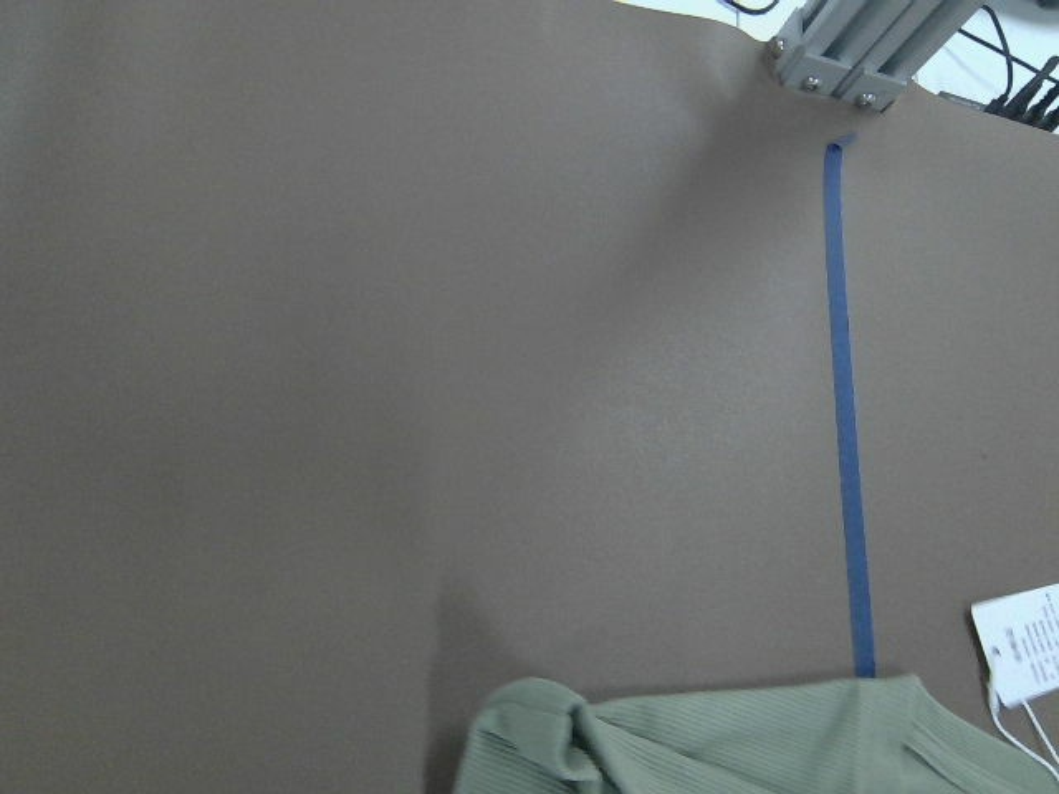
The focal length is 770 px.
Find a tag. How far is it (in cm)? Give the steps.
Position in the image: (1016, 624)
Edges: (1014, 596), (1038, 695)
Apparent size = √((1038 − 1014)² + (695 − 596)²) = 102 px
Physical size ≈ 4.1 cm
Depth = focal length × physical size / apparent size = 770 × 4.1 / 102 = 31.0 cm
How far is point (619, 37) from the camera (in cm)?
38.9
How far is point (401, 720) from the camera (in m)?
0.26
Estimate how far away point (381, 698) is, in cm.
25.9
